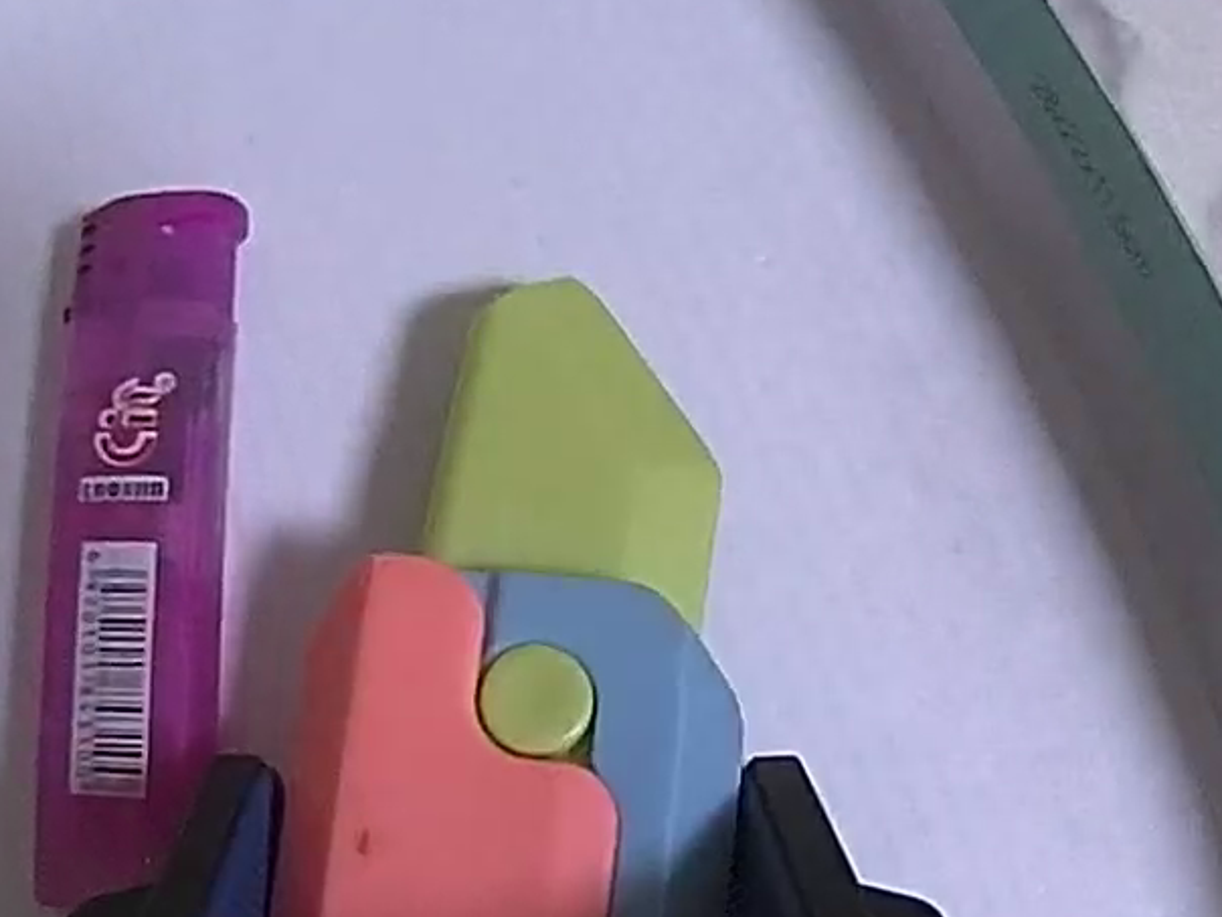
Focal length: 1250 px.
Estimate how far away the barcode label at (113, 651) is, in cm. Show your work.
Physical span ~ 2.6 cm
Endpoints: (107, 793), (118, 541)
Apparent span = sqrt((118 - 107)**2 + (793 - 541)**2) = 252 px
Distance from the camera = focal length * physical span / apparent span = 1250 * 2.6 / 252 = 12.9 cm
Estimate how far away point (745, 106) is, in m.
0.15
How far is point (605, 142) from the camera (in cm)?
15.2
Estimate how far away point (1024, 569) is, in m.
0.14
